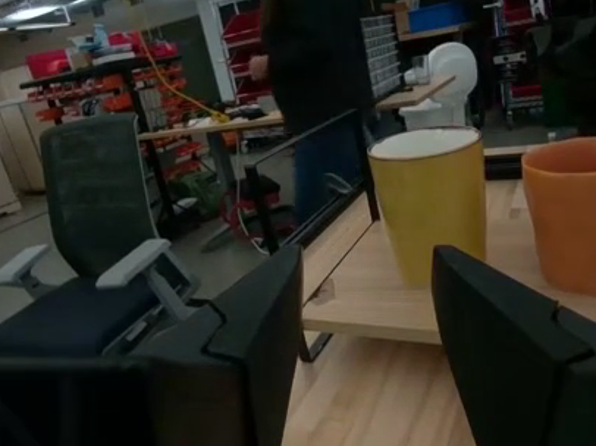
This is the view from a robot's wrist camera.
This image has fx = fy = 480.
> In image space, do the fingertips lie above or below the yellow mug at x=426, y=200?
Below.
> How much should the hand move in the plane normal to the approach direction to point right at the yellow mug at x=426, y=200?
2.3 in to the right, 2.9 in down.
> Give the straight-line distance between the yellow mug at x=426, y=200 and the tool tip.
10.0 in.
